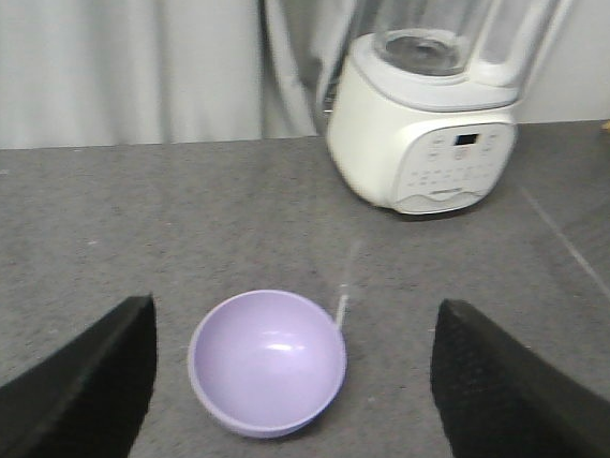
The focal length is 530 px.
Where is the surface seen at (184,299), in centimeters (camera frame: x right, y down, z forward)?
(-12.6, 7.4, 56.0)

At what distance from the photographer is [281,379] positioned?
1.640 ft

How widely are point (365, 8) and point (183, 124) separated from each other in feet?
0.985

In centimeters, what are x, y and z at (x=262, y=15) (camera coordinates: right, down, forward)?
(-5.5, -27.6, 67.6)

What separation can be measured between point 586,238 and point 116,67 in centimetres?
65.0

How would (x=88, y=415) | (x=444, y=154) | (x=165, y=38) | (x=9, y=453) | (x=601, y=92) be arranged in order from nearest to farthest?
(x=9, y=453), (x=88, y=415), (x=444, y=154), (x=165, y=38), (x=601, y=92)

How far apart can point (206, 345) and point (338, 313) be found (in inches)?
5.96

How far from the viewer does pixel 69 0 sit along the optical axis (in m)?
0.608

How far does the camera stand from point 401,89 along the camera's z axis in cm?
58.1

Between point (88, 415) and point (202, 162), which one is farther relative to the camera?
point (202, 162)

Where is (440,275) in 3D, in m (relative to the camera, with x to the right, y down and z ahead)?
(0.157, 0.054, 0.625)

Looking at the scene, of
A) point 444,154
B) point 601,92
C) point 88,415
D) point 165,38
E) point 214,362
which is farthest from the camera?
point 601,92

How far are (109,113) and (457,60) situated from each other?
457 mm

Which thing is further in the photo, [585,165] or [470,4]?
[585,165]

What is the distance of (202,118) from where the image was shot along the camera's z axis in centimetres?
75.9

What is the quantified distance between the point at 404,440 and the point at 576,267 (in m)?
0.334

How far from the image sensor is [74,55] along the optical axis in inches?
25.76

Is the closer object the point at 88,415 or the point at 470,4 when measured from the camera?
the point at 88,415

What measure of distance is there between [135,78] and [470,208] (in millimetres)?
480

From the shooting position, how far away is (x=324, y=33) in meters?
0.731

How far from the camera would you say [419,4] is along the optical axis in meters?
0.665

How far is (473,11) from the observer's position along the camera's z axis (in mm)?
608

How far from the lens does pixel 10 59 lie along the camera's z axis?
648mm
